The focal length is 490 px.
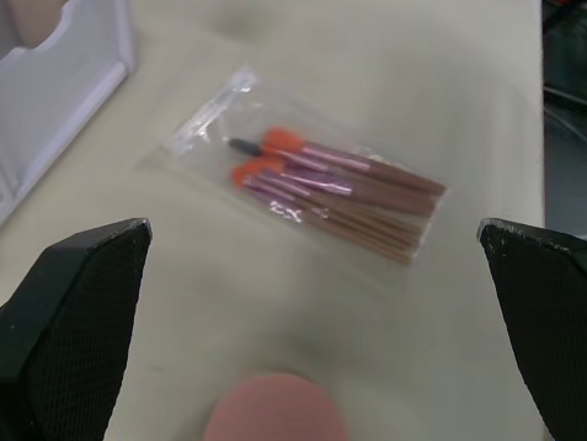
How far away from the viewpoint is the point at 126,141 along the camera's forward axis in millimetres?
277

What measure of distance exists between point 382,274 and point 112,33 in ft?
0.64

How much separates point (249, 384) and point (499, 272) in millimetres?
128

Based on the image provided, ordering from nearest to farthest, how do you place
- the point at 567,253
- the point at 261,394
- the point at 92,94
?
the point at 567,253, the point at 261,394, the point at 92,94

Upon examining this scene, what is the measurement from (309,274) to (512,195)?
0.14 metres

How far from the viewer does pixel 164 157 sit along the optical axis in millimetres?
276

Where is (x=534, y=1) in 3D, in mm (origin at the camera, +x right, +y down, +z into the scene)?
(232, -211, 464)

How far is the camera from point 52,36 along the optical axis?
0.704 feet

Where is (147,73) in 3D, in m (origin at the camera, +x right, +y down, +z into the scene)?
(-0.097, -0.098, 0.313)

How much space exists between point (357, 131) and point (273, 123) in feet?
0.18

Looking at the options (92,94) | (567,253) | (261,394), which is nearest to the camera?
(567,253)

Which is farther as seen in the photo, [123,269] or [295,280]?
[295,280]

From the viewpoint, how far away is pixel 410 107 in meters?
0.34

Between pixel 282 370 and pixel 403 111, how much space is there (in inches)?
7.80

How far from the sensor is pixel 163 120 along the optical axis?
0.29 meters

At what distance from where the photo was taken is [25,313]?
61 mm

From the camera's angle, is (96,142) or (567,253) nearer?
(567,253)

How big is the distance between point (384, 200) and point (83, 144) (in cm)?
17.4

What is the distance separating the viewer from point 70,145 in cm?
26.6

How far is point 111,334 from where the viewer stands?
0.256 feet

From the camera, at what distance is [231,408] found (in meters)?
0.19

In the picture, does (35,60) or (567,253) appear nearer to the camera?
(567,253)

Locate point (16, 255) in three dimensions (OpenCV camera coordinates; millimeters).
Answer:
(-131, 17, 224)
